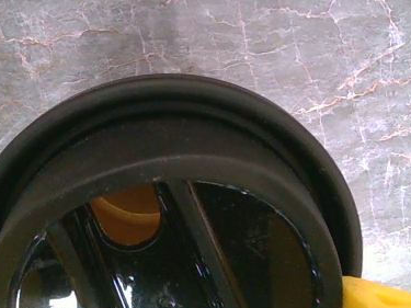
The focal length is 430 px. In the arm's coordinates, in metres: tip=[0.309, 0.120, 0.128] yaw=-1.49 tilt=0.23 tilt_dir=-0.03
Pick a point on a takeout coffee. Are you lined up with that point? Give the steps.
Takeout coffee: at (162, 228)
Spot straight below the gripper: (168, 298)
Offset right in the image ≈ -0.001 m
Offset up in the image ≈ 0.017 m
Image right, in the arm's axes = (cos(yaw), sin(yaw)) = (cos(-1.49), sin(-1.49)) = (0.081, -0.997)
Image up, in the arm's axes = (-sin(yaw), cos(yaw)) = (0.997, 0.081)
Move = offset right × image right + offset up × image up = -0.001 × (0.081, -0.997) + 0.017 × (0.997, 0.081) = (0.017, 0.002) m
New position = tip + move = (0.309, 0.120) + (0.017, 0.002) = (0.326, 0.122) m
Length of the move = √(0.017² + 0.002²) = 0.017 m
Lined up (within 0.02 m)? 0.017 < 0.02, so yes
